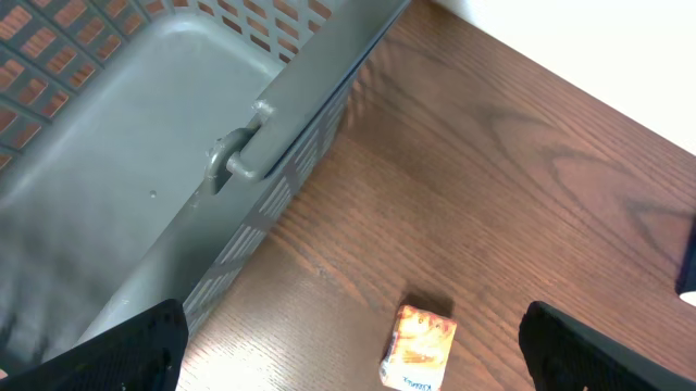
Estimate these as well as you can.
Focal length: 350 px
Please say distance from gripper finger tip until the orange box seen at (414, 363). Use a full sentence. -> The orange box seen at (414, 363) is located 26.3 cm from the end effector's fingertips.
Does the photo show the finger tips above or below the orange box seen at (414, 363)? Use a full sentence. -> The finger tips appear above the orange box seen at (414, 363) in the photo.
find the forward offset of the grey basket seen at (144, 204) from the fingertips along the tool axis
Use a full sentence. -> For the fingertips to be even with the grey basket seen at (144, 204), the arm must advance 24.7 cm.
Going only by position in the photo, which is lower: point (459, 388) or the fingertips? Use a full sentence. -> In the photo, point (459, 388) appears lower than the fingertips.
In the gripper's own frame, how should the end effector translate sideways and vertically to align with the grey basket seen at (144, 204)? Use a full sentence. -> The in-plane displacement from the gripper axis to the grey basket seen at (144, 204) amounts to 21.2 cm left and 9.3 cm down.
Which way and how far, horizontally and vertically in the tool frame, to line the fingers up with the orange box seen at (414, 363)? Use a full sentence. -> The in-plane displacement from the gripper axis to the orange box seen at (414, 363) amounts to 5.8 cm right and 20.7 cm down.
